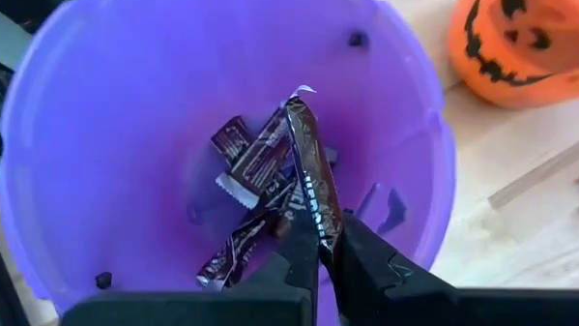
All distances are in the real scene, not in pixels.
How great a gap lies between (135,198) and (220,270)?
68 millimetres

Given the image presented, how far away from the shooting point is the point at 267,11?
0.161 meters

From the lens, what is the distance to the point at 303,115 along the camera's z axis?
0.106 meters

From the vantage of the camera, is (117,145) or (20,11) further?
(20,11)

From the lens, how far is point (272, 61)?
194 millimetres

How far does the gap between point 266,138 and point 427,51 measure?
0.541ft

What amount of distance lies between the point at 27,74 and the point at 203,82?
9.8cm

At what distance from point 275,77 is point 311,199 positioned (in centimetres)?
13.3

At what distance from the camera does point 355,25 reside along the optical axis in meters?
0.145

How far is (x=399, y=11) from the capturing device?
0.278m

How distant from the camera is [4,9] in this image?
40.46 inches

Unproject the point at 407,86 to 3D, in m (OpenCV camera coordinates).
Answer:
(0.051, -0.033, 0.135)

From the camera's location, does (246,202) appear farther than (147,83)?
Yes

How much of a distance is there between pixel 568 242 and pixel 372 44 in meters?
0.241

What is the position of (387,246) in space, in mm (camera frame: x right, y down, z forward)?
(24, 21, 77)

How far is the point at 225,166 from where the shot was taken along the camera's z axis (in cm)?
24.5

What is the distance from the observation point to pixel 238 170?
8.71 inches

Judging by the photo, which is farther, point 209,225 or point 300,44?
point 209,225

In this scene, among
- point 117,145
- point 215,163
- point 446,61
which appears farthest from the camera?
point 446,61

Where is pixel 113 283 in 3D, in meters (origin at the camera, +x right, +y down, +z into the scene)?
(-0.080, 0.055, 0.142)

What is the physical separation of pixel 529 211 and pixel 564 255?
4.2 centimetres

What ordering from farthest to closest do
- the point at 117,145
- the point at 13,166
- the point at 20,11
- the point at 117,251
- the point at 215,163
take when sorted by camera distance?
the point at 20,11
the point at 215,163
the point at 117,145
the point at 117,251
the point at 13,166

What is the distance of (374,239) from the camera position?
81mm
